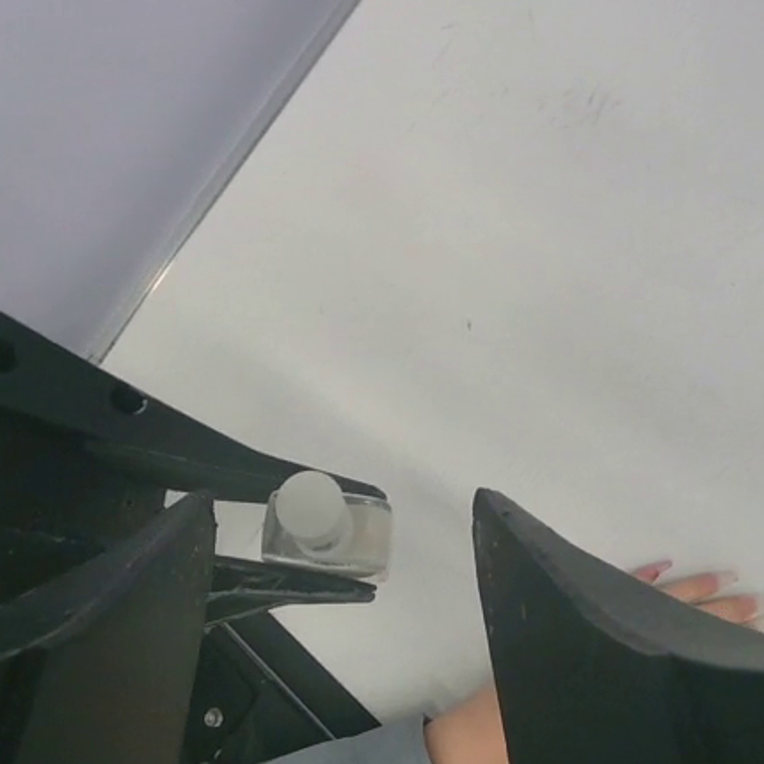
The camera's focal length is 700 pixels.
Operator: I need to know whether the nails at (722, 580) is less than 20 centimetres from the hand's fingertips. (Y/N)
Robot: N.
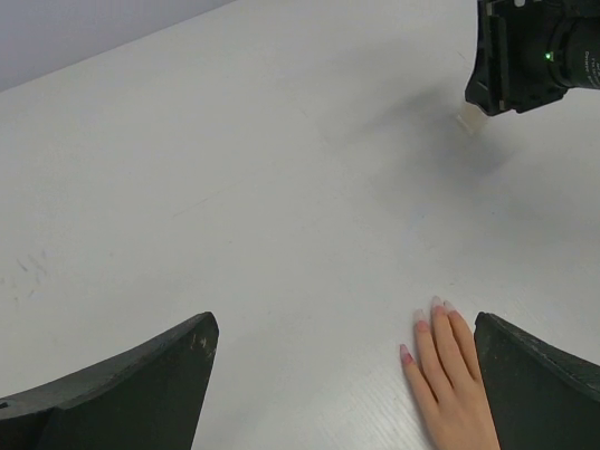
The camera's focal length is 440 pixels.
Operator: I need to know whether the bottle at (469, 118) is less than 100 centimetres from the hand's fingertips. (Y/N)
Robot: Y.
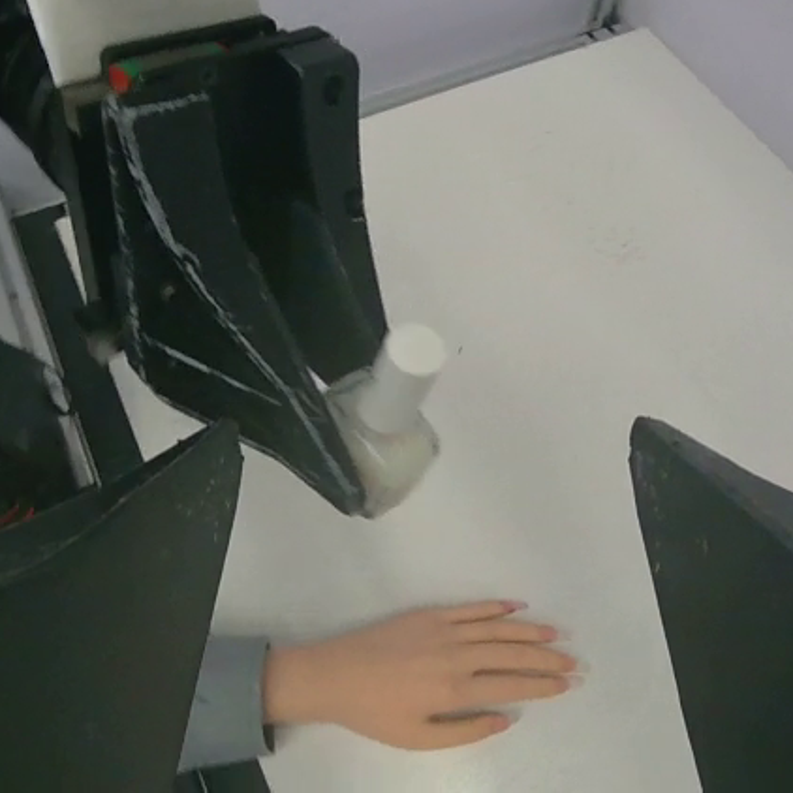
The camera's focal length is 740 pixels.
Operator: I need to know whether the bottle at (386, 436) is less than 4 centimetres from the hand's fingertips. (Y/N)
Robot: N.
